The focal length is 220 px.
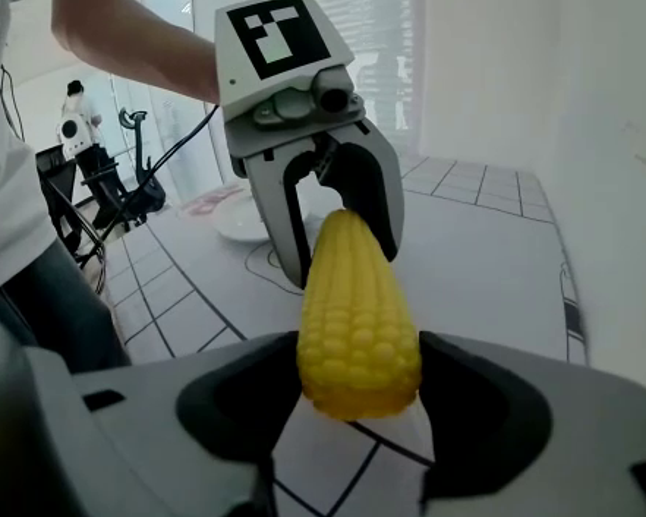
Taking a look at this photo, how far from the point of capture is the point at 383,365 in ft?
0.232

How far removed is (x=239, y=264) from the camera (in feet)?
0.776

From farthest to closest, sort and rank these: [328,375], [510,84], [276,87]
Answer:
[510,84] → [276,87] → [328,375]

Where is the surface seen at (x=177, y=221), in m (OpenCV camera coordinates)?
(-0.249, -0.055, 0.349)

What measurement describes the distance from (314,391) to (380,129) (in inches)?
23.43

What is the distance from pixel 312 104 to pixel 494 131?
1.470ft

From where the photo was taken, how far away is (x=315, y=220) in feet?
0.943

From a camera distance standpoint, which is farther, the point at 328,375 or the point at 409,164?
the point at 409,164

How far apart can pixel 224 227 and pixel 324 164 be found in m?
0.170

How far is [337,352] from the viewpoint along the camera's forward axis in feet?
0.247

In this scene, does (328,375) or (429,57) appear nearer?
(328,375)

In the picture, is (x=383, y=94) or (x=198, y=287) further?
(x=383, y=94)

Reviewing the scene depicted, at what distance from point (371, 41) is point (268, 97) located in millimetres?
505

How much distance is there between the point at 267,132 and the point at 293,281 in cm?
10.0

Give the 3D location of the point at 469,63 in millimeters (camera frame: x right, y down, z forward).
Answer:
(284, -390, 278)

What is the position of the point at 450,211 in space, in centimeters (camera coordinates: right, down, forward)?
(16.8, -5.9, 25.6)

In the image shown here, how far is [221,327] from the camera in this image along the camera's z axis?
0.583 ft

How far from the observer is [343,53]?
108 mm

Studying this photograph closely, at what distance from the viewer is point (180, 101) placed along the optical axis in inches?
43.56

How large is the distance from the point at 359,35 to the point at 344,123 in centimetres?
50.5

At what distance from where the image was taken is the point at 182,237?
0.304 m

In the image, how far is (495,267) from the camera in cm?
17.2

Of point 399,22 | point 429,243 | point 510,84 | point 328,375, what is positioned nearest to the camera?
point 328,375
